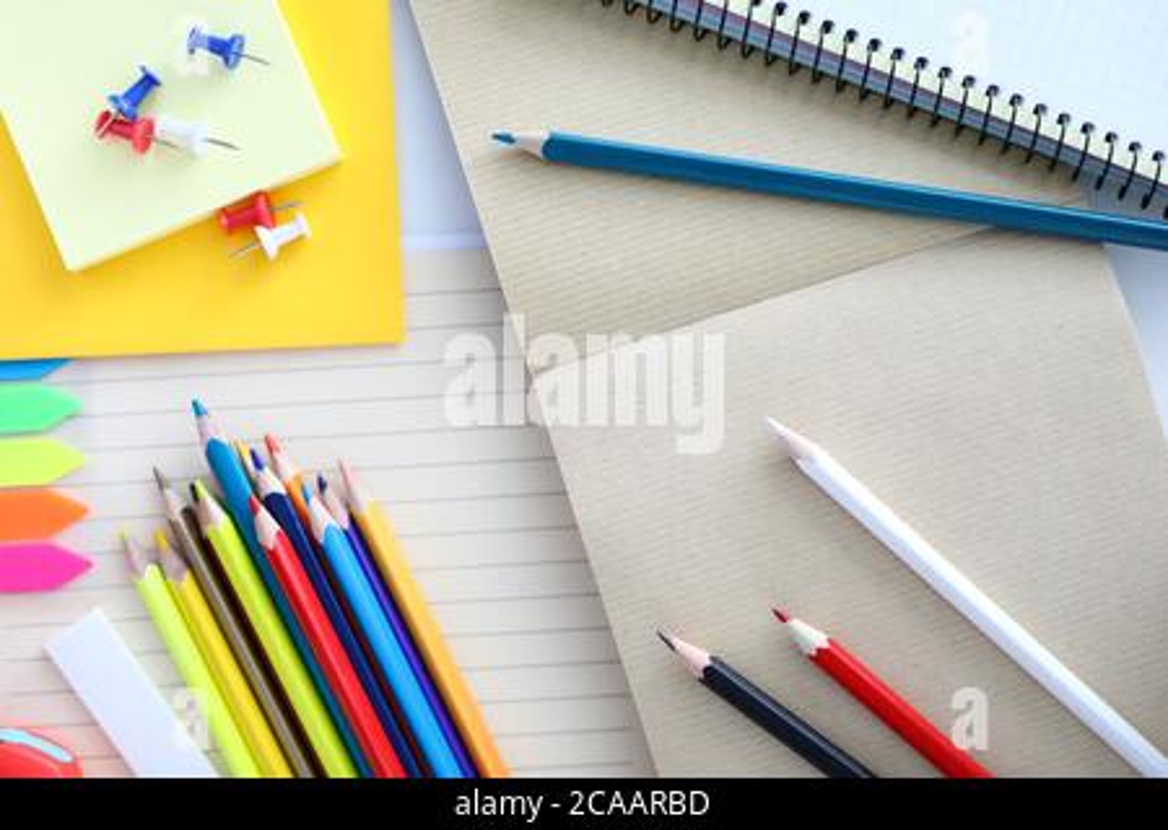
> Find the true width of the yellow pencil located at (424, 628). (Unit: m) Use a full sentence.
A gripper closing on the yellow pencil located at (424, 628) needs an opening of about 0.007 m.
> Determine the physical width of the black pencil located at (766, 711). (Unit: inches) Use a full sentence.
Edge to edge, the black pencil located at (766, 711) spans 0.3 in.
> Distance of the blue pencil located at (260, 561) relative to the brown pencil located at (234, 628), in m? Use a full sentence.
A string stretched from the brown pencil located at (234, 628) to the blue pencil located at (260, 561) would measure 0.019 m.
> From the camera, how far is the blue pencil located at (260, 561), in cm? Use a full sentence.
From the viewpoint of this photo, the blue pencil located at (260, 561) is 52.9 cm away.
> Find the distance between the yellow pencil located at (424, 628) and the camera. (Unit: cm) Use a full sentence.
From the lens, the yellow pencil located at (424, 628) is about 52.7 cm away.
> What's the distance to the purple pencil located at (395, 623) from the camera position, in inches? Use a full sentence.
The estimated depth of the purple pencil located at (395, 623) from the camera is 20.8 in.
